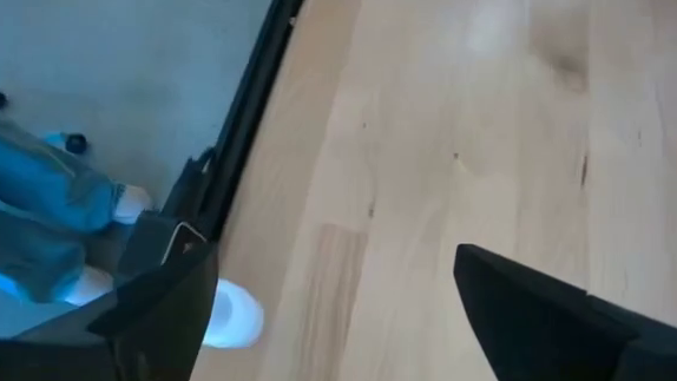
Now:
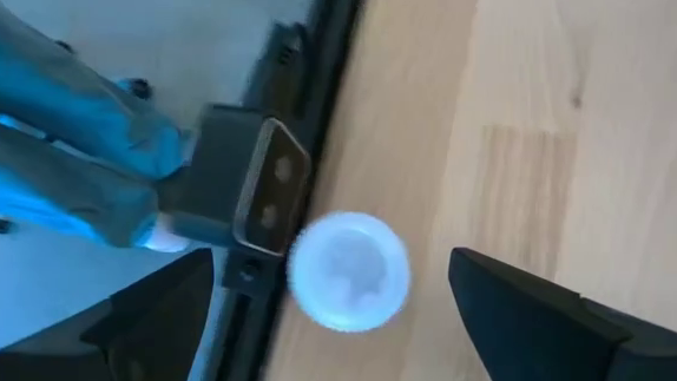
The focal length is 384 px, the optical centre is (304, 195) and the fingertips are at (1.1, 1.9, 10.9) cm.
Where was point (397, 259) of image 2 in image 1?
[242, 313]
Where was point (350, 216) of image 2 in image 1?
[226, 283]
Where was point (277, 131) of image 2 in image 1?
[185, 230]
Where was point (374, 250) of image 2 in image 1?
[227, 306]
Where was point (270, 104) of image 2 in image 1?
[182, 213]
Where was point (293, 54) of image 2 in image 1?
[201, 175]
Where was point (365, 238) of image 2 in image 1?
[226, 299]
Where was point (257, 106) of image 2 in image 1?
[173, 214]
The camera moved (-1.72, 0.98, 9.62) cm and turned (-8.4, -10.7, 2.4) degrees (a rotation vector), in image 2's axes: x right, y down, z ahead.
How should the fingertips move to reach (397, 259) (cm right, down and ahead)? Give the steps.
In image 1: (242, 313)
Lens distortion: small
Without the rotation = (242, 313) rotated by (8.4, 10.7, -2.4) degrees = (319, 253)
Parallax in x = 319 − 397 = -78 px
Pixels from centre = 319 − 304 = 15 px
Depth = (focal length × move right − pixels from centre × move ahead) ÷ parallax = (384 × (-1.72) − 15 × 9.62) ÷ (-78) = (-660.48 − 144.3) ÷ (-78) = -804.78 ÷ (-78) = 10.3 cm
Right of the camera = (x − centre x) × depth ÷ focal length = (397 − 304) × 10.3 ÷ 384 = 2.5 cm
Down from the camera = (y − centre y) × depth ÷ focal length = (259 − 195) × 10.3 ÷ 384 = 1.7 cm
Offset = (right, down, depth) − fingertips = (2.5, 1.7, 10.3) − (1.1, 1.9, 10.9) = (1.4, -0.2, -0.6) cm
Would closing now pinch that exact spot? yes
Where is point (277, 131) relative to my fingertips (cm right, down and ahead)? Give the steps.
In image 1: (185, 230)
Lens distortion: small
Without the rotation = (185, 230) rotated by (8.4, 10.7, -2.4) degrees = (261, 176)
Parallax in y = 176 − 131 = 45 px
Pixels from centre = 176 − 195 = -19 px
Depth = (focal length × move down − pixels from centre × move ahead) ÷ parallax = (384 × 0.98 − (-19) × 9.62) ÷ 45 = (376.32 − (-182.78)) ÷ 45 = 559.1 ÷ 45 = 12.4 cm
Right of the camera = (x − centre x) × depth ÷ focal length = (277 − 304) × 12.4 ÷ 384 = -0.9 cm
Down from the camera = (y − centre y) × depth ÷ focal length = (131 − 195) × 12.4 ÷ 384 = -2.1 cm
Offset = (right, down, depth) − fingertips = (-0.9, -2.1, 12.4) − (1.1, 1.9, 10.9) = (-2.0, -4.0, 1.5) cm
Would closing now pinch that exact spot? no
